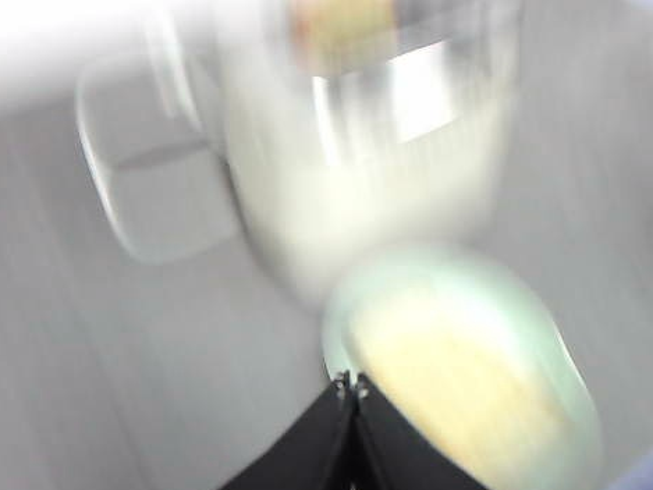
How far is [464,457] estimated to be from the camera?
46.1 centimetres

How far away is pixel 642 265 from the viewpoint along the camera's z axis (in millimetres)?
620

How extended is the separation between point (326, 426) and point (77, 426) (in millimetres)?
452

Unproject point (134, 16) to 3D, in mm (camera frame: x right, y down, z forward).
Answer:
(-259, -309, 880)

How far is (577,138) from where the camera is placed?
29.79 inches

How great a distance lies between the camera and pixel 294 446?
0.097 meters

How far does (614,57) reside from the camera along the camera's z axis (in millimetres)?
879

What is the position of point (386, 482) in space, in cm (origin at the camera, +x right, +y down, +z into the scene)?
(0.8, 3.3, 8.5)

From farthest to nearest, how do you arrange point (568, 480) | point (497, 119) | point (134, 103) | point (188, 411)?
point (134, 103), point (497, 119), point (188, 411), point (568, 480)

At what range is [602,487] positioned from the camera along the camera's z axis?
465 millimetres

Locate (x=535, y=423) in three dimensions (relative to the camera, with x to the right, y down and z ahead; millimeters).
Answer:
(164, 141, 488)

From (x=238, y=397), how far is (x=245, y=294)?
108 millimetres

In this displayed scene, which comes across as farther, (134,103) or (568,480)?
(134,103)

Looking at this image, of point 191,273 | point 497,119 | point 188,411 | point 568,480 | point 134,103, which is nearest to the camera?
point 568,480

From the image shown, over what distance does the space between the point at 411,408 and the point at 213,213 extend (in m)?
0.302

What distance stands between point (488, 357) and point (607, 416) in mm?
106

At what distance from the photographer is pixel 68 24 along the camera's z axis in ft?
2.753

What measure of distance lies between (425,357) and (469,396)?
49mm

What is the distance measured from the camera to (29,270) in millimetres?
608

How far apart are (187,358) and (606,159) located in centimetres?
52.3

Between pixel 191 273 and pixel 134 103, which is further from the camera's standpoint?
pixel 134 103

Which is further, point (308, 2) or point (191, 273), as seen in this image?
point (191, 273)

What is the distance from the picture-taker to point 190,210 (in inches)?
26.27
